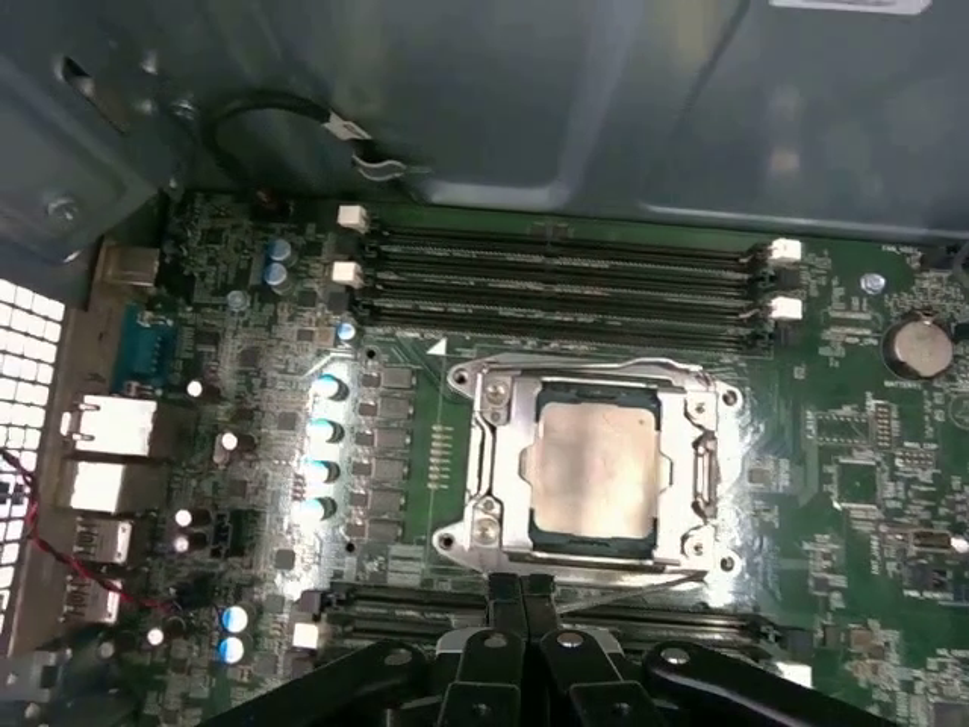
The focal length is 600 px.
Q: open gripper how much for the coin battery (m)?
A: 0.023m.
